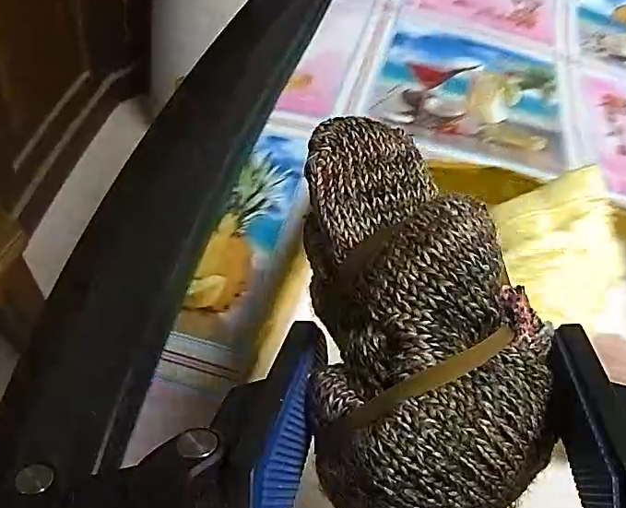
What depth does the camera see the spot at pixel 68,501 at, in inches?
approx. 2.9 in
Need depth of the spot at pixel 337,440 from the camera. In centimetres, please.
approx. 9.7 cm
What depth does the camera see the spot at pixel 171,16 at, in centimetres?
approx. 109.8 cm
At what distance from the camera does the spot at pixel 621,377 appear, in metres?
approx. 0.195 m
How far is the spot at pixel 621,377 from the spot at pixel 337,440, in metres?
approx. 0.152 m
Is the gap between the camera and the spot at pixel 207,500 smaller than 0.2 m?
yes
